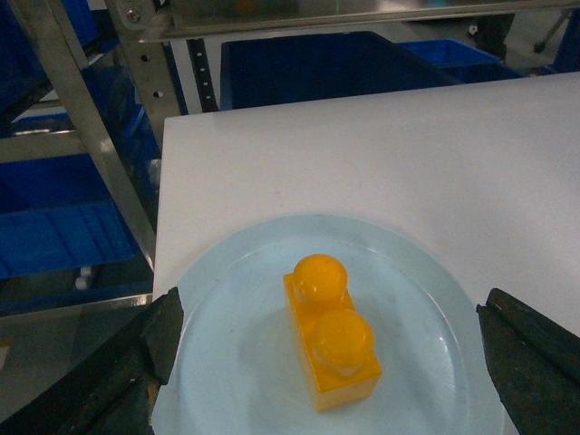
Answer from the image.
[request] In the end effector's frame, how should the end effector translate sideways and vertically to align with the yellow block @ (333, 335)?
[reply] 7 mm to the right, then 45 mm down
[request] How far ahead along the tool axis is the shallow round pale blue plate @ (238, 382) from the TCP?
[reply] 49 mm
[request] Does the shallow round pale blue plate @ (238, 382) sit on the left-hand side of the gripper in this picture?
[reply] yep
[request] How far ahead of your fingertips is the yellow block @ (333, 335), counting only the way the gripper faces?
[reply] 32 mm
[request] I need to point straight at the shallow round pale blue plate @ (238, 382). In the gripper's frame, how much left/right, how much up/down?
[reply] 38 mm to the left, then 98 mm down
